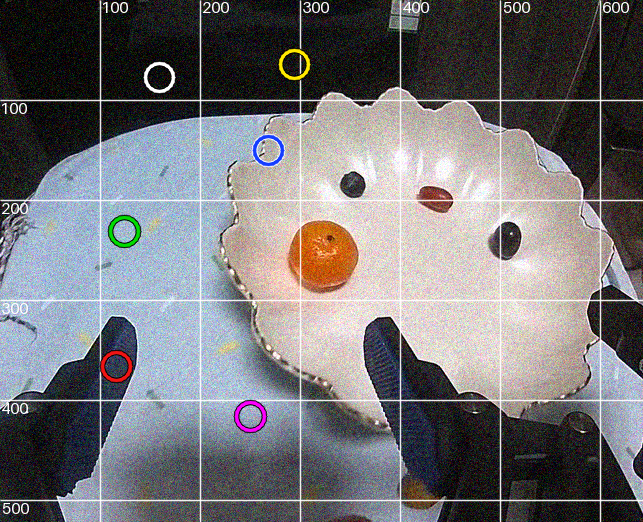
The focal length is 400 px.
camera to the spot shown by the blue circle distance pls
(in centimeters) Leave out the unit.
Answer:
28.6
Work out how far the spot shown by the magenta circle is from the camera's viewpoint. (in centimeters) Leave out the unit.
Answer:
23.2
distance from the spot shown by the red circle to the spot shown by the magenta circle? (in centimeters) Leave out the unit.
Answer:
15.5
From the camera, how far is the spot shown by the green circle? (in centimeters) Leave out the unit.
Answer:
29.8
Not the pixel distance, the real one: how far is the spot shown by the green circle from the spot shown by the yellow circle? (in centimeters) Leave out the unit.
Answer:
33.3
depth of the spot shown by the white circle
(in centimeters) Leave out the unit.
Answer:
47.6
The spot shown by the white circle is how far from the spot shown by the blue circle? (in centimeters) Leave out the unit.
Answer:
30.8
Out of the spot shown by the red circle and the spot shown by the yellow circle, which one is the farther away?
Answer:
spot shown by the yellow circle
